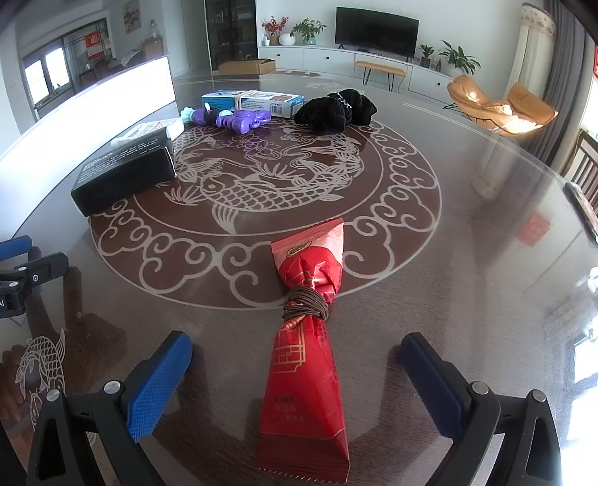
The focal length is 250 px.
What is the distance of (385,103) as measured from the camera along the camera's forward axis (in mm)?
353

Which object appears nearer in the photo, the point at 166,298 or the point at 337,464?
the point at 337,464

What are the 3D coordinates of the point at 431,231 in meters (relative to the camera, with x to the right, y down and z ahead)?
(0.095, -0.009, 0.161)

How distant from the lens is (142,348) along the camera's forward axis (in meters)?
0.10

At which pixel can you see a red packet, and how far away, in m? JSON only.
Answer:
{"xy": [307, 348], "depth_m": 0.086}

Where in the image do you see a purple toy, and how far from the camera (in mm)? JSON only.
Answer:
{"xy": [233, 118], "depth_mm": 240}

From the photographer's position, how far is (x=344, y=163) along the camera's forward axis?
21.2cm

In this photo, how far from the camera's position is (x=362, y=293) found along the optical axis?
0.423ft

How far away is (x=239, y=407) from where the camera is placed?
0.09 metres

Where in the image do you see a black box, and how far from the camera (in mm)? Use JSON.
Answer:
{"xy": [124, 173], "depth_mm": 168}

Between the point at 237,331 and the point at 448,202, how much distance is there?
0.628ft

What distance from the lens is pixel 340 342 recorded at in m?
0.11

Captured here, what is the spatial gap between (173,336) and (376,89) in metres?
0.53

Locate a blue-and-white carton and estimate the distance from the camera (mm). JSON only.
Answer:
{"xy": [254, 102], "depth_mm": 277}

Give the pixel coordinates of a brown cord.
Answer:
(305,306)

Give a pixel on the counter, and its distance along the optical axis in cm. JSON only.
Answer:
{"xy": [471, 235], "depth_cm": 16.0}

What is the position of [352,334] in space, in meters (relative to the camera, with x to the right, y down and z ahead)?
(0.027, 0.045, 0.114)

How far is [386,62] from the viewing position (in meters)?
2.00

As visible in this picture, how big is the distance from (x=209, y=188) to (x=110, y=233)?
0.09 meters

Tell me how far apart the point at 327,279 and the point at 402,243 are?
0.224 ft

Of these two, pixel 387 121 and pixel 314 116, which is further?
pixel 387 121

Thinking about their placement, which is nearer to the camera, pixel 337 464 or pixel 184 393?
pixel 337 464

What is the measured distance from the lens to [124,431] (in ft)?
0.13
